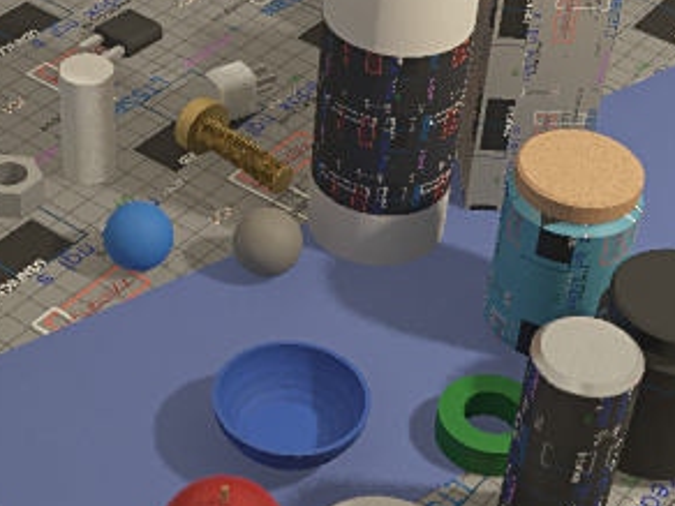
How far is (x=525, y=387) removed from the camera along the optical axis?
0.755 meters

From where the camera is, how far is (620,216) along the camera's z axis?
2.827 ft

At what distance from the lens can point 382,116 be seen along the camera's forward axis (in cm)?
90.9

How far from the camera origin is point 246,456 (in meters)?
0.835

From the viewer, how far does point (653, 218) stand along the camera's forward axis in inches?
40.88

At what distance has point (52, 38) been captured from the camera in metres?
1.151

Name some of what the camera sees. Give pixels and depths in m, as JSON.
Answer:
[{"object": "ball", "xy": [266, 241], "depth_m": 0.937}]

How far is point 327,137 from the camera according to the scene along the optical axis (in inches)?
37.08
